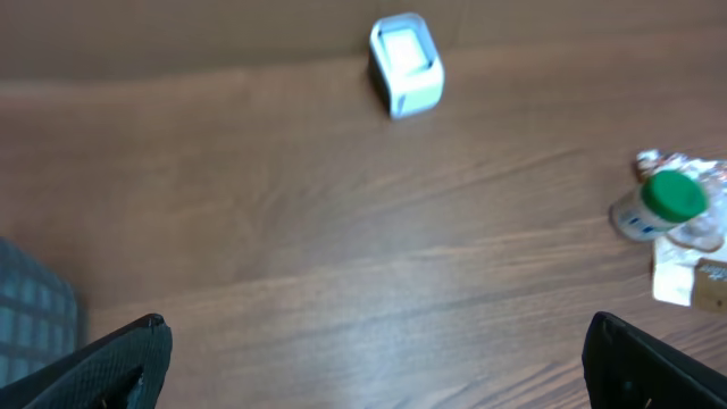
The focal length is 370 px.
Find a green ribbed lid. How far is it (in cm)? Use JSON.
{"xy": [673, 194], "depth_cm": 44.8}
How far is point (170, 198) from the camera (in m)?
0.501
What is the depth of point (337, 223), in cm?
49.8
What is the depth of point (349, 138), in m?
0.566
